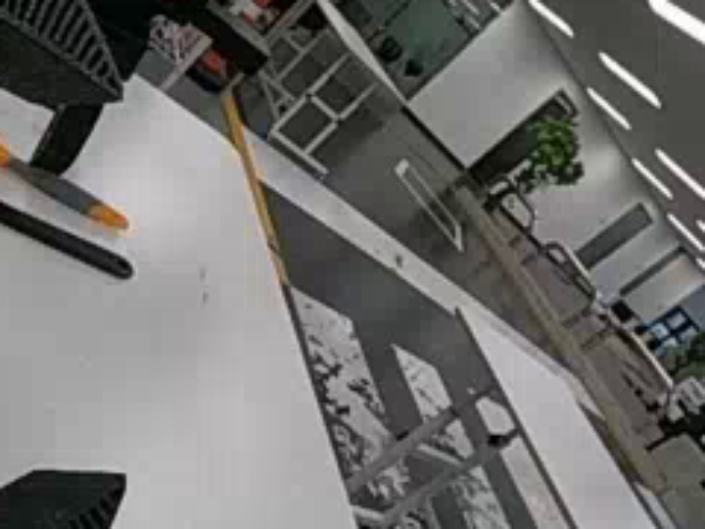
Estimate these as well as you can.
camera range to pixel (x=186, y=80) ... 342.8 cm
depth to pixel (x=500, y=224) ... 790.3 cm
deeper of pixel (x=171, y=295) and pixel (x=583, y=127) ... pixel (x=583, y=127)
